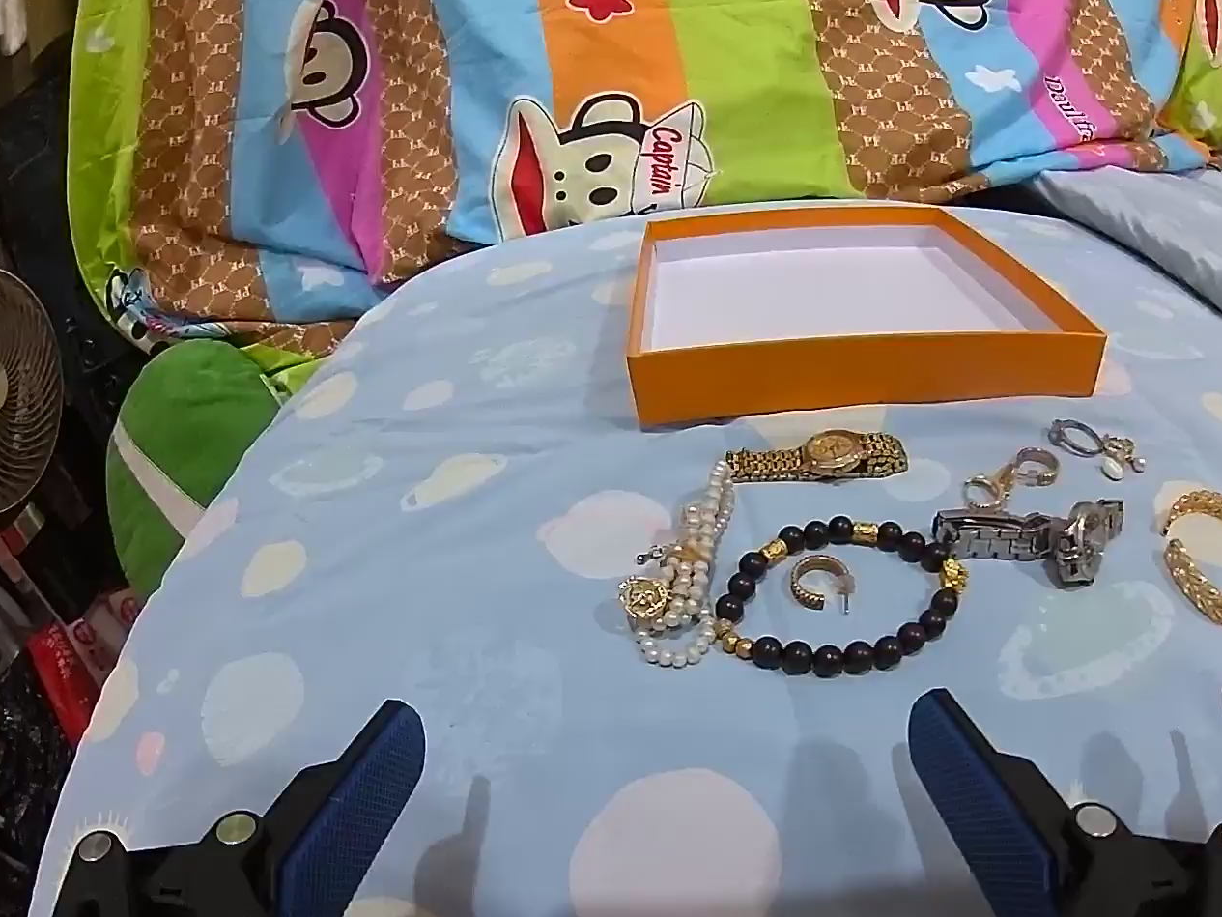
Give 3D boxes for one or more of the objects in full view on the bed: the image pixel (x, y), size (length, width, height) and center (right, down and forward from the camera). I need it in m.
silver wristwatch: [1074, 545]; [0.073, 0.027, 0.018]; [0.130, 0.021, 0.139] m

